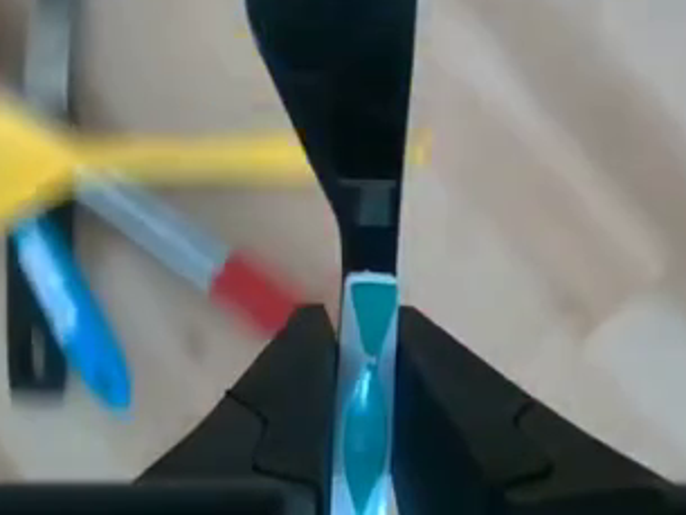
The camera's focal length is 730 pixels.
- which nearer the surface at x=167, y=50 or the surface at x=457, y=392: the surface at x=457, y=392
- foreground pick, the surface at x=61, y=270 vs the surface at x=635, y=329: the surface at x=61, y=270
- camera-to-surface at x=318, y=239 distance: 12 inches
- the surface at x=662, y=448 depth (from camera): 12 inches
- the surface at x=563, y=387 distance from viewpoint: 12 inches
